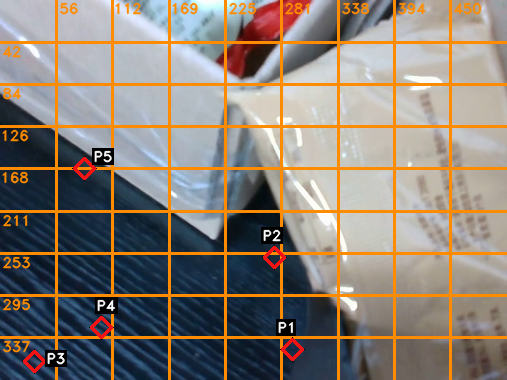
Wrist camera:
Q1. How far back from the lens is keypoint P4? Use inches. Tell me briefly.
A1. Somewhere near 10.0 inches.

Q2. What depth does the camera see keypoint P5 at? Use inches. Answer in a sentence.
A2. It's 11.0 inches away.

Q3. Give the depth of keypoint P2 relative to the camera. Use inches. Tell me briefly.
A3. Looks like 11.0 inches.

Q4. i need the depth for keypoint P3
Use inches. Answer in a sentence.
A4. It's about 9.6 inches away.

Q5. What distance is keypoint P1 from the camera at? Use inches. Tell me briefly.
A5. About 10.4 inches from the camera.

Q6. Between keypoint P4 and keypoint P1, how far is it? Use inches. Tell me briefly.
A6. 4.0 inches

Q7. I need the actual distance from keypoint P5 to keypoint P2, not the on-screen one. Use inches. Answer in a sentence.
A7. I'd say 4.7 inches.

